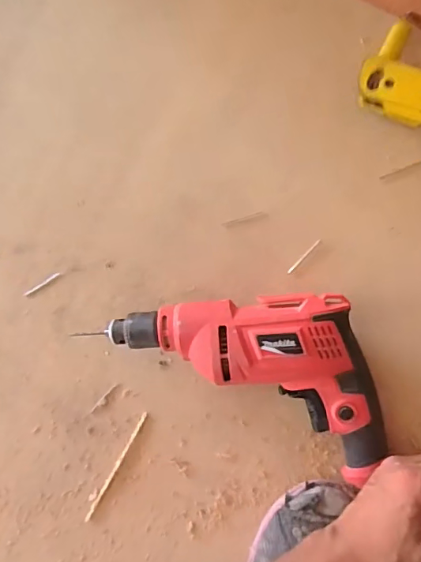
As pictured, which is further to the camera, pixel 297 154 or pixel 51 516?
pixel 51 516

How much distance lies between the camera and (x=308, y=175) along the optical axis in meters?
0.445

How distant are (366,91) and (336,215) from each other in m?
0.110

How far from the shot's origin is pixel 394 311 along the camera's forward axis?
433mm

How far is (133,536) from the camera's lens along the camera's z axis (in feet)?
1.590

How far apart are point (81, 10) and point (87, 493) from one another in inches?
19.11

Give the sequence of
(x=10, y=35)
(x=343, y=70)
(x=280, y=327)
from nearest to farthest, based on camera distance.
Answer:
(x=280, y=327) → (x=343, y=70) → (x=10, y=35)

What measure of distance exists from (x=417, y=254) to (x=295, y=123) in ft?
0.542

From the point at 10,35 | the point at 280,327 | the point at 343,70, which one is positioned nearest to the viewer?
the point at 280,327

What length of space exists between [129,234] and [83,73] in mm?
166

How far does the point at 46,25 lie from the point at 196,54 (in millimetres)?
155

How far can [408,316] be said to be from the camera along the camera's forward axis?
1.414 ft

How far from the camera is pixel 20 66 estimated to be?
1.596ft

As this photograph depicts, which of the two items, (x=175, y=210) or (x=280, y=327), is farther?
(x=175, y=210)

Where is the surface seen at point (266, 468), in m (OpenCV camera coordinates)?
(0.054, 0.181, 0.457)

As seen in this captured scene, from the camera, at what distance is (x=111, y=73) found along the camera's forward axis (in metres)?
0.478

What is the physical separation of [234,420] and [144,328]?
132 millimetres

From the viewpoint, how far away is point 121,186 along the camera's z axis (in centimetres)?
47.4

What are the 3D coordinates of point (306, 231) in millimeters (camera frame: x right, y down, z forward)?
(91, -47, 449)

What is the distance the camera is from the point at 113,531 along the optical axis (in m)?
0.486

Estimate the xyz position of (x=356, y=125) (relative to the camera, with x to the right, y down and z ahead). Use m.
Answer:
(0.134, -0.143, 0.435)

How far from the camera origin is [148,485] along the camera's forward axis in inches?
18.81

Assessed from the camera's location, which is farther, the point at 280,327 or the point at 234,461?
the point at 234,461
